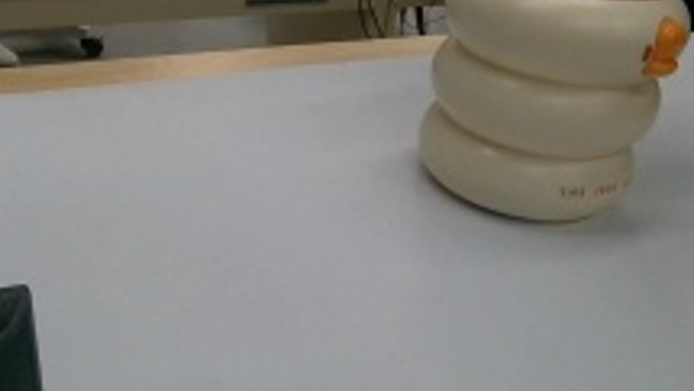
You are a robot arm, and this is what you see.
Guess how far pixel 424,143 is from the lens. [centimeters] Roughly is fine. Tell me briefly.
Maybe 35 cm.

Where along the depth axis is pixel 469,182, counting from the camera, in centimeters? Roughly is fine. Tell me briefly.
Around 32 cm.

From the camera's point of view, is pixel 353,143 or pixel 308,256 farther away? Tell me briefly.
Pixel 353,143.

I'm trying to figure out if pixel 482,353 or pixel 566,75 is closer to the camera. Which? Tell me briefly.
Should be pixel 482,353.

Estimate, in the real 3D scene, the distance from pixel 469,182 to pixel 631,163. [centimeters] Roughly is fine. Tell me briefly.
Roughly 8 cm in a straight line.

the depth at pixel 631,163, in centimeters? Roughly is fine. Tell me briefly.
I'd say 33 cm.

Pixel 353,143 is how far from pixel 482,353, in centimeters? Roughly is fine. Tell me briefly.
Just about 16 cm.

